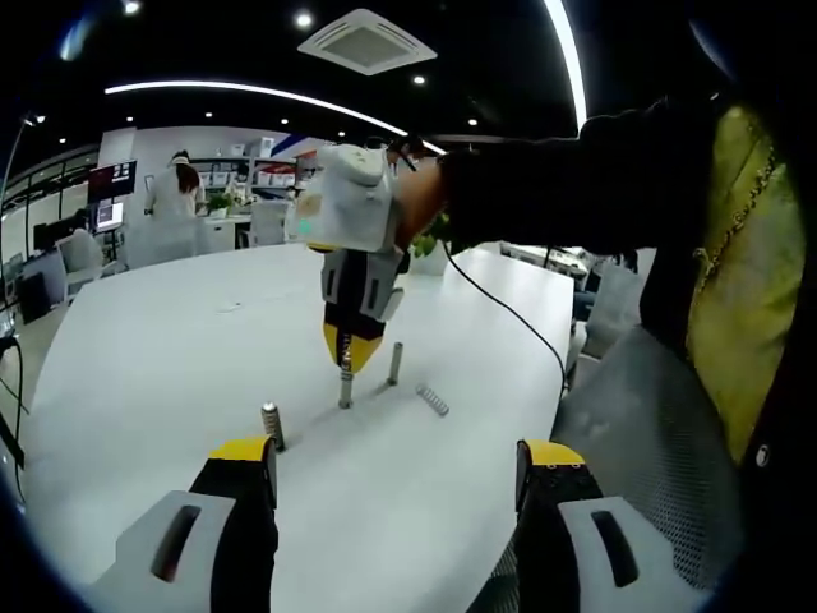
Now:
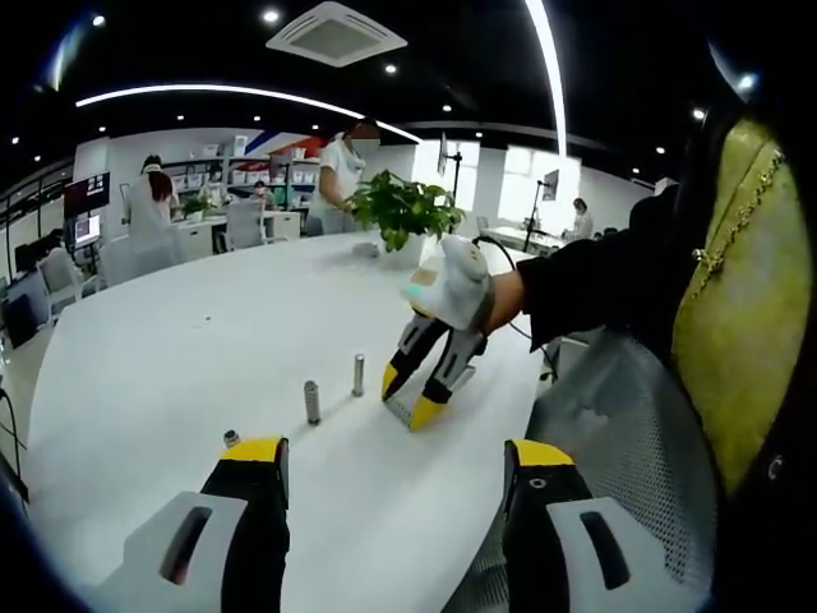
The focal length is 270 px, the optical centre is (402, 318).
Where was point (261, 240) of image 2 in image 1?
[283, 240]
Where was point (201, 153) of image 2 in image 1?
[227, 152]
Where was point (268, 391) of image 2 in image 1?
[299, 375]
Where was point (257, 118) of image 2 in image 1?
[284, 121]
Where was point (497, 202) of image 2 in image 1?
hidden
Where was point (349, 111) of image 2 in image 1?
[377, 121]
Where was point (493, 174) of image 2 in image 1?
hidden
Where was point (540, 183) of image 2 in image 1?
hidden
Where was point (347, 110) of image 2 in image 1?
[376, 119]
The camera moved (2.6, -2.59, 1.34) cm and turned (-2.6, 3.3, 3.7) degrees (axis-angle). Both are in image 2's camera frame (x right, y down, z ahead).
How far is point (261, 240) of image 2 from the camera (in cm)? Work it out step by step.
In image 1: (283, 240)
Lens distortion: too large to triangulate
Depth ≈ 256.4 cm
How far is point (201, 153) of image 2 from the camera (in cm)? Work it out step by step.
In image 1: (227, 152)
Lens distortion: too large to triangulate
Depth ≈ 321.6 cm
